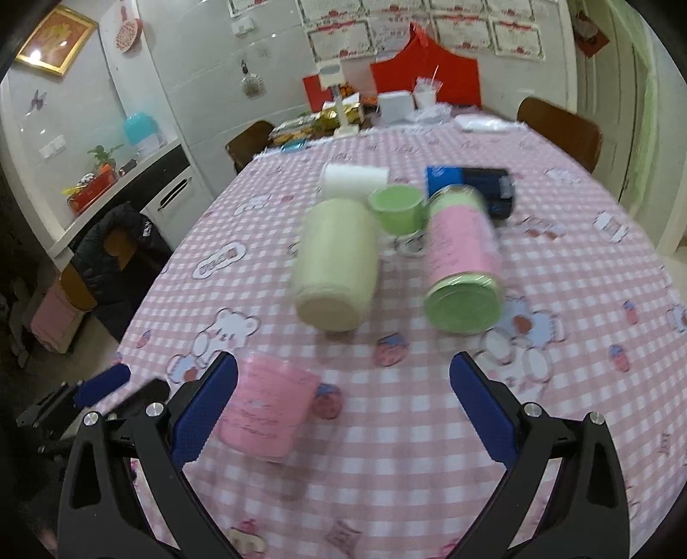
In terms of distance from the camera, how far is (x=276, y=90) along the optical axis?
3.235ft

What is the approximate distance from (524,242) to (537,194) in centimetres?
13.6

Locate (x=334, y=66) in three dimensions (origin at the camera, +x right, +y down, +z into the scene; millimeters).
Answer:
(-23, -568, 536)

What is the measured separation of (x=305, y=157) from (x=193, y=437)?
63.6 centimetres

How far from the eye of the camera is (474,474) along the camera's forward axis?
12.7 cm

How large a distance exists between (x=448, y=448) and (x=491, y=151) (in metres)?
0.536

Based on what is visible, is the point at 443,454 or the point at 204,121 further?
the point at 204,121

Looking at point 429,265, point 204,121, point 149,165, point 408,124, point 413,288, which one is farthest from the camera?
point 204,121

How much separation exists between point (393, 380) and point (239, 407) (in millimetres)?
116

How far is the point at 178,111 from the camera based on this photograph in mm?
1033

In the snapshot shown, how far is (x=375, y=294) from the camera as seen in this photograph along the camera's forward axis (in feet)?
0.848

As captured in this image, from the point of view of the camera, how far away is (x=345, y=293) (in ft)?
0.631

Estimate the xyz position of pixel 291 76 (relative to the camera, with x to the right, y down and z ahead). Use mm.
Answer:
(-234, -923, 930)

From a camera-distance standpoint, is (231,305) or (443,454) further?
(231,305)

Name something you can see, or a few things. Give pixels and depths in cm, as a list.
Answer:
- pink-and-green canister [464,258]: 17.6 cm
- blue can [470,185]: 26.1 cm
- pink checked tablecloth [430,413]: 16.9 cm
- white paper cup [352,181]: 33.1 cm
- cream tumbler [337,262]: 20.3 cm
- green cup [397,209]: 27.8 cm

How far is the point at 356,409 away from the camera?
0.185 metres

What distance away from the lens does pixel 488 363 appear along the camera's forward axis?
182mm

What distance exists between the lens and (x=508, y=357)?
179 mm
